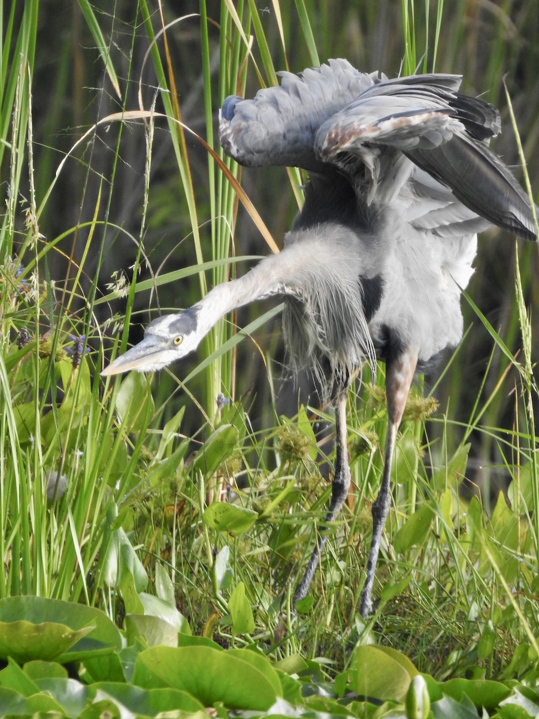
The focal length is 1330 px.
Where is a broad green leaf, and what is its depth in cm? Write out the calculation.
Location: (205, 676)
Edges: (137, 661), (275, 694)
Size in the image = sqrt((275 - 137)^2 + (694 - 661)^2) = 142 px
True size: about 20.0 cm
Distance from the camera = focal length * true size / size in the image = 1330 * 20.0 / 142 = 187.3 cm
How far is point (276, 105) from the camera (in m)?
2.695
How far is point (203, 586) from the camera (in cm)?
243.3
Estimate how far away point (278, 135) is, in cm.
264.8
